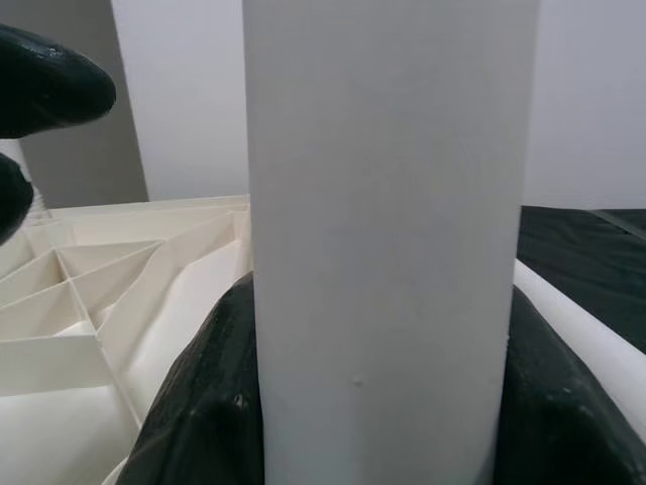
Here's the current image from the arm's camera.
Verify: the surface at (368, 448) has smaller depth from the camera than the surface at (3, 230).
yes
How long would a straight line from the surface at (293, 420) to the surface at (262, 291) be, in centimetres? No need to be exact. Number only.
2
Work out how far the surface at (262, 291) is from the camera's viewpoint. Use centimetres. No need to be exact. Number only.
6
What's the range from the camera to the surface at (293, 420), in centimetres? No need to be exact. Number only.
6
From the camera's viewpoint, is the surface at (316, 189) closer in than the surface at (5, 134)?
yes
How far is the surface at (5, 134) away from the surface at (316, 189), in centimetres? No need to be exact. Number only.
11
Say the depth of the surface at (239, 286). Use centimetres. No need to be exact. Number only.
7
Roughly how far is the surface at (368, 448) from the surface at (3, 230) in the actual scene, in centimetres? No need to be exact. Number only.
11
